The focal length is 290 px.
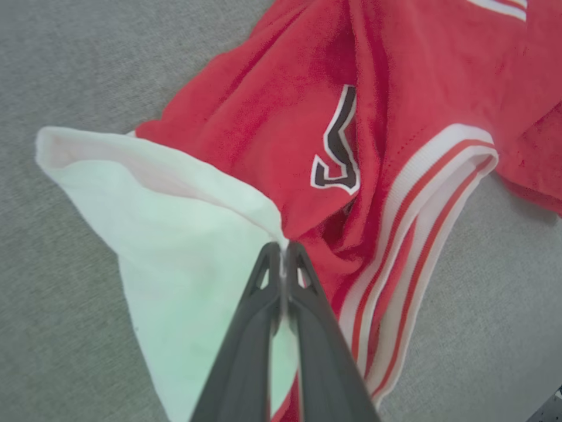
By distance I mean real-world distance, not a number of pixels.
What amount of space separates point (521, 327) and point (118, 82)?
0.328 metres

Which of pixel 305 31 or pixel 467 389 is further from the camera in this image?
pixel 467 389

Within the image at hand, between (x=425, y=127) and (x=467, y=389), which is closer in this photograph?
(x=425, y=127)

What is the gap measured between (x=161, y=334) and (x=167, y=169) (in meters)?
0.073

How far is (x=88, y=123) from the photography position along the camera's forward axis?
0.164 metres

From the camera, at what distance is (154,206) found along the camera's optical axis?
12.6cm

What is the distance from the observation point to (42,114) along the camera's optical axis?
16.2cm

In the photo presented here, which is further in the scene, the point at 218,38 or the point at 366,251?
the point at 218,38

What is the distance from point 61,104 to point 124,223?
0.096m

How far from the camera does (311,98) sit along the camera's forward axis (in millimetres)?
152

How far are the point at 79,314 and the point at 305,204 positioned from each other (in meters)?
0.132

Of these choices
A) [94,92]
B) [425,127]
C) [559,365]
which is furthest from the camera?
[559,365]

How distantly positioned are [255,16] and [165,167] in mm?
132

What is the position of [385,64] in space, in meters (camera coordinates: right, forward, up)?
(0.052, 0.139, 0.073)

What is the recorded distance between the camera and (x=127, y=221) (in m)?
0.127

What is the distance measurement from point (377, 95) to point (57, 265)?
189 mm

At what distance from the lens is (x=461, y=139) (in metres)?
0.129

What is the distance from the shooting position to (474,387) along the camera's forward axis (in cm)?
20.1

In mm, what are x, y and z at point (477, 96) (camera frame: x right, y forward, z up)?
(116, 164, 68)

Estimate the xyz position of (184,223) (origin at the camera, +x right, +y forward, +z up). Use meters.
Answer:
(-0.042, 0.126, -0.006)

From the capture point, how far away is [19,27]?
166 millimetres

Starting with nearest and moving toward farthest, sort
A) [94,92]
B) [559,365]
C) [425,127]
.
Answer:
[425,127]
[94,92]
[559,365]

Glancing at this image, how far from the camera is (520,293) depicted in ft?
0.691
